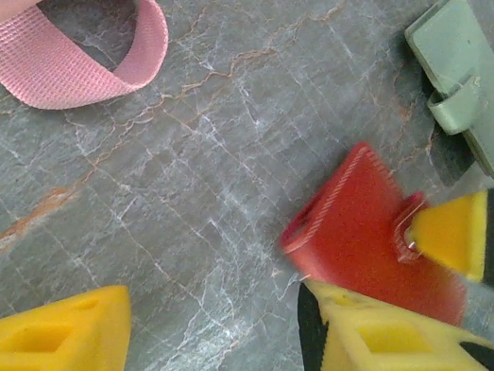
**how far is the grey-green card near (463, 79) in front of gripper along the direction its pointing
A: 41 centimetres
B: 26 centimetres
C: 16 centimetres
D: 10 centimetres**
C: 16 centimetres

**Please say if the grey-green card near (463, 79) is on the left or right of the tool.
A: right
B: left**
A: right

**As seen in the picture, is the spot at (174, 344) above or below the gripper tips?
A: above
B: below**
B: below

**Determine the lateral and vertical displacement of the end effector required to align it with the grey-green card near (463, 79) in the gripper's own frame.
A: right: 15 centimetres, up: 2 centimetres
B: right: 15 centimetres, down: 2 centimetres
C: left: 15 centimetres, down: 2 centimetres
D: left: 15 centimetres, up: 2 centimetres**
A: right: 15 centimetres, up: 2 centimetres

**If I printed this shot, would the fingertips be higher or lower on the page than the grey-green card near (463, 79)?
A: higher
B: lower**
B: lower

